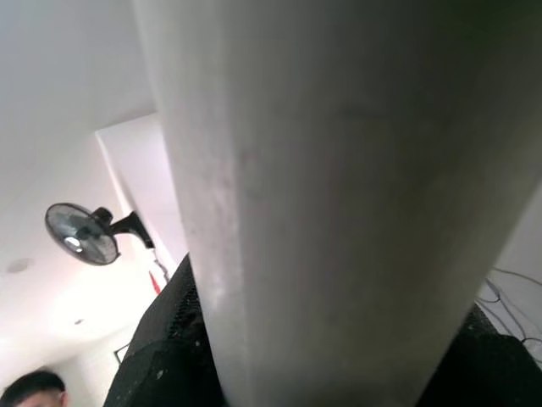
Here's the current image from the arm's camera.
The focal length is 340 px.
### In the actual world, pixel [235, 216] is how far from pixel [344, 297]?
roughly 2.2 centimeters

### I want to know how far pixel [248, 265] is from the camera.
It's about 5.5 centimeters away.

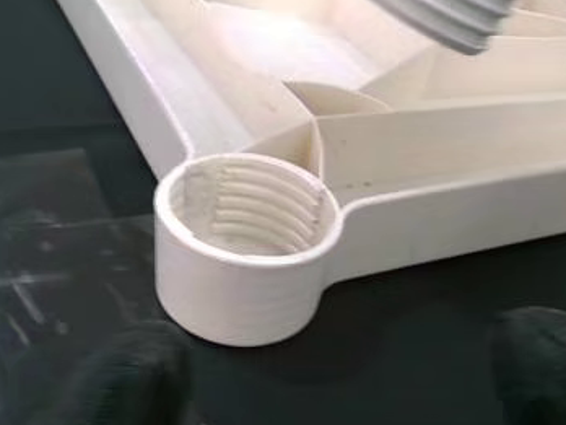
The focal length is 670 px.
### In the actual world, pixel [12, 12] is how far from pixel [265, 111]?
roughly 18.4 centimeters

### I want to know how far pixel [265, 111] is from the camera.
It's about 25.3 centimeters away.

